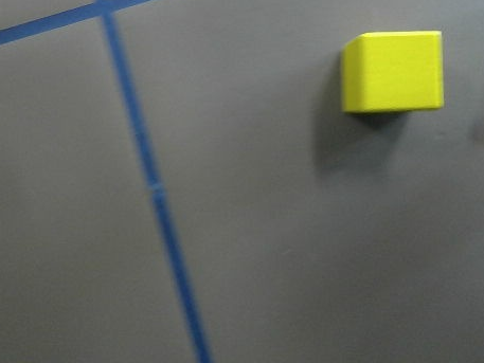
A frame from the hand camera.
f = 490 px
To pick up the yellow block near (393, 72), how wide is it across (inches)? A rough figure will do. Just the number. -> 3
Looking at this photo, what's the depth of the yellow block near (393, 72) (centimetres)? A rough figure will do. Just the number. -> 31
